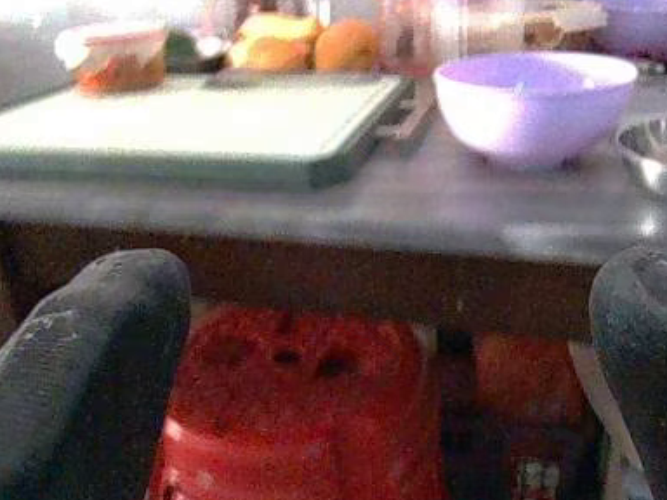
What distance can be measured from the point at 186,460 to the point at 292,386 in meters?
0.125

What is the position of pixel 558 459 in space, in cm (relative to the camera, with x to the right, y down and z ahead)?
(32.1, 29.9, 100.2)

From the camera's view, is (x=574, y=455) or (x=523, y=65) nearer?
(x=523, y=65)

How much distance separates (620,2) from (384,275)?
617mm

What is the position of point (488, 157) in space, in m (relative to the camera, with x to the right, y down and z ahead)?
(0.111, -0.066, 0.502)

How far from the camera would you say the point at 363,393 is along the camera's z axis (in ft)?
2.319

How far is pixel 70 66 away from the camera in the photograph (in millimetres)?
726

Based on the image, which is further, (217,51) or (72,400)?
(217,51)

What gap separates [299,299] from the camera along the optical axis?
1.589ft

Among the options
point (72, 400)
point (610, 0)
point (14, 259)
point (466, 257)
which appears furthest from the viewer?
point (610, 0)

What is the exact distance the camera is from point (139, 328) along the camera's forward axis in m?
0.080

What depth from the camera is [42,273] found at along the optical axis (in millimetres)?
577

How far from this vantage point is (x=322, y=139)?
0.522 m

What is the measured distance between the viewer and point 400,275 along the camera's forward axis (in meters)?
0.444

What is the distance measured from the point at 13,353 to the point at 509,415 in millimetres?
1004

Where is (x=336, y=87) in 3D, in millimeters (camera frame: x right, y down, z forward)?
(3, -156, 684)

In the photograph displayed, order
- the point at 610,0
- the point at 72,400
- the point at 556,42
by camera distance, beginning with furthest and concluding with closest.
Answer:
the point at 610,0 > the point at 556,42 > the point at 72,400

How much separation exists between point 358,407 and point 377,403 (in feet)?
0.067

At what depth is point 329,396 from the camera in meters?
0.707

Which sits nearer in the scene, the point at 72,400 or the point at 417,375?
the point at 72,400

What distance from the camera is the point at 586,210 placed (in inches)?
16.60

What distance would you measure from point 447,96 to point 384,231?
118mm

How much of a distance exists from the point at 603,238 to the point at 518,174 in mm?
105
